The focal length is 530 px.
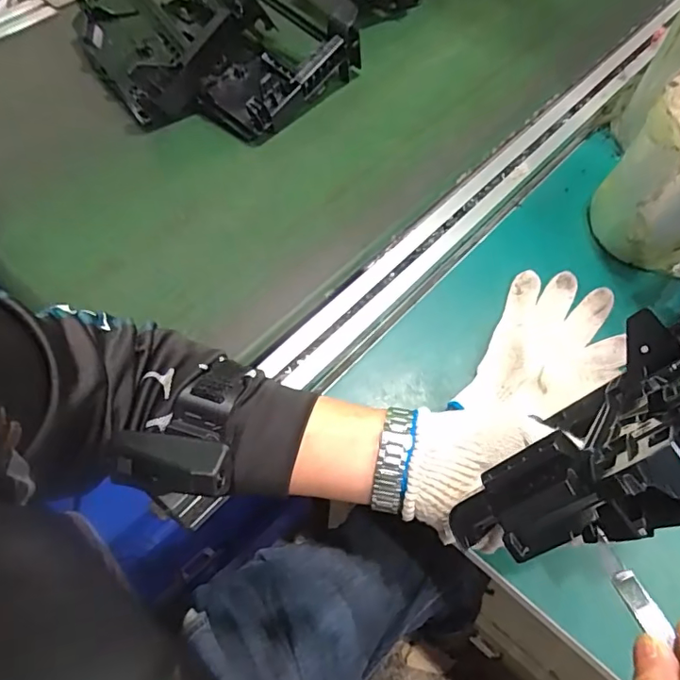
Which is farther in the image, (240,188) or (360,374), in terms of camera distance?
(240,188)

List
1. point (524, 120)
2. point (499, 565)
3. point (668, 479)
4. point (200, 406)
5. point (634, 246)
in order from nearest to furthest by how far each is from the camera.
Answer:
point (668, 479) < point (200, 406) < point (499, 565) < point (634, 246) < point (524, 120)

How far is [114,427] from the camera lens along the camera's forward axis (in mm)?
326

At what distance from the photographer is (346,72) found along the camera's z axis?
66.1 centimetres

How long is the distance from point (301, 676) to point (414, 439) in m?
0.29

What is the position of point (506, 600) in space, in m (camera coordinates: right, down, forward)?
(0.327, 0.509, 0.974)

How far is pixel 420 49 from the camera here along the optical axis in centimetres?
69.8

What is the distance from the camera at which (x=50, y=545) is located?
0.701 feet

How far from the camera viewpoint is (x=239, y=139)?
0.60m

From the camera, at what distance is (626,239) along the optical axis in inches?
21.73

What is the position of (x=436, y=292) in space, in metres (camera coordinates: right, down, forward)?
(0.101, -0.047, 0.552)

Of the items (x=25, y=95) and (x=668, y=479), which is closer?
(x=668, y=479)

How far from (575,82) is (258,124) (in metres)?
0.39

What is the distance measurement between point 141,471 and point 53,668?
120mm

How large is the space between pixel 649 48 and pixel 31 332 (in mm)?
787

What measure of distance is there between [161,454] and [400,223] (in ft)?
1.08

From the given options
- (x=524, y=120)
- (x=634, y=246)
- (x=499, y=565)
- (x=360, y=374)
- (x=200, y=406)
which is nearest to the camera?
(x=200, y=406)

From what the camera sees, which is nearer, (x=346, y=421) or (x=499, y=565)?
(x=346, y=421)

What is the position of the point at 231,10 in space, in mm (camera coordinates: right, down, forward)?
(-101, -313, 547)

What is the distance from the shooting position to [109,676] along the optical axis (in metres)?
0.22

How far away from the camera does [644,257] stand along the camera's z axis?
558 millimetres

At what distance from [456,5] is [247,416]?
0.68m

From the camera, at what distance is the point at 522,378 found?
487mm
